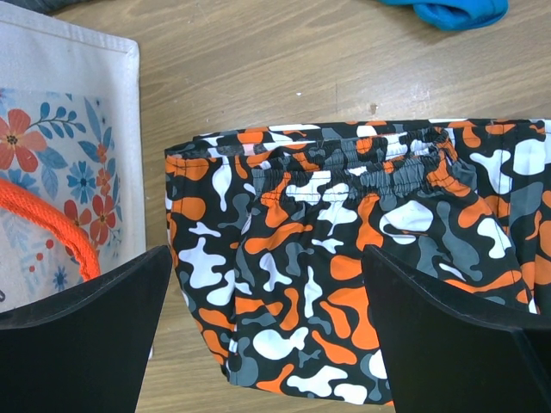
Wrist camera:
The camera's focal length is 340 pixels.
[request] Straight-line distance, gripper fingertips to the orange strap? (Unit: centimeters) Tell me briefly.
[reply] The gap from the gripper tips to the orange strap is around 16.2 cm.
